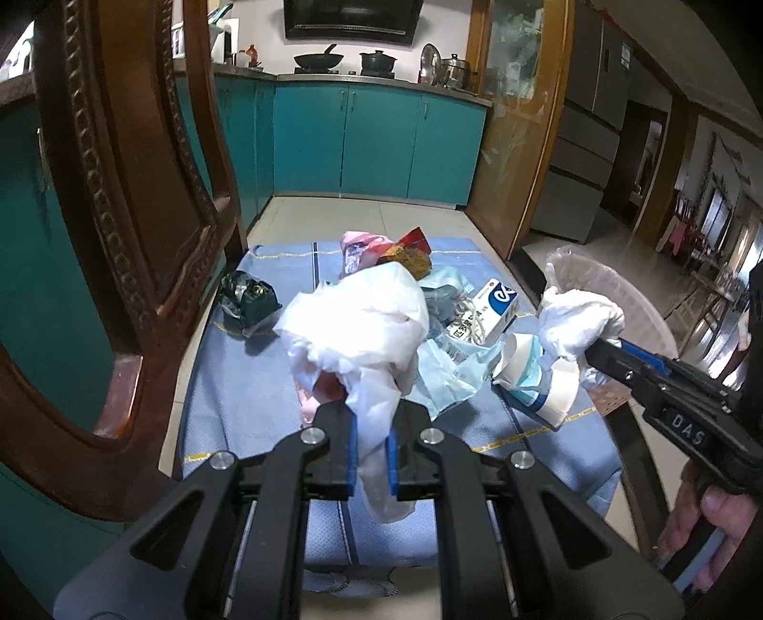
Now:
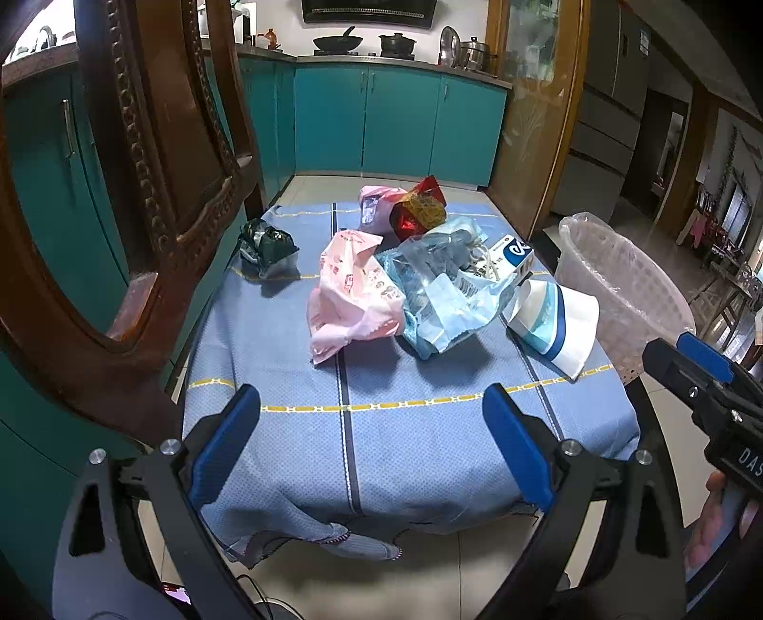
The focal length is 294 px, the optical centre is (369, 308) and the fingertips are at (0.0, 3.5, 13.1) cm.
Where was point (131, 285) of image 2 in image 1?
[117, 367]
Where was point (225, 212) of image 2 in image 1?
[205, 266]
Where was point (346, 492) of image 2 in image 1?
[344, 552]
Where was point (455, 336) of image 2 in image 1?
[443, 408]
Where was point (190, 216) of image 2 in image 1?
[169, 278]
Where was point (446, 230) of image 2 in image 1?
[432, 284]
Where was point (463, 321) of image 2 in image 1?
[451, 391]
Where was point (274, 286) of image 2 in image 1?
[258, 343]
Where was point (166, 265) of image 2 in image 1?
[149, 344]
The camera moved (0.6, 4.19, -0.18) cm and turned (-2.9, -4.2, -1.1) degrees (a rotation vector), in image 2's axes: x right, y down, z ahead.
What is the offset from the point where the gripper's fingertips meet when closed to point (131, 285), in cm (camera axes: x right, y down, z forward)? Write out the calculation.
In image 1: (117, 367)
Lens distortion: too large to triangulate
Estimated depth ~ 14.6 cm
Right of the camera ~ -15.7 cm
Down from the camera ~ -1.5 cm
Offset = (right, down, depth) - fingertips = (-15.7, -1.5, 14.6) - (0.0, 3.5, 13.1) = (-15.7, -5.0, 1.5) cm
Would closing now pinch that exact spot? no
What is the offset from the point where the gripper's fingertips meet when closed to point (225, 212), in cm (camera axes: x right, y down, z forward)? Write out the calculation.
In image 1: (205, 266)
Lens distortion: too large to triangulate
Estimated depth ~ 26.4 cm
Right of the camera ~ -14.8 cm
Down from the camera ~ -9.8 cm
Offset = (right, down, depth) - fingertips = (-14.8, -9.8, 26.4) - (0.0, 3.5, 13.1) = (-14.8, -13.3, 13.3) cm
Would closing now pinch that exact spot? no
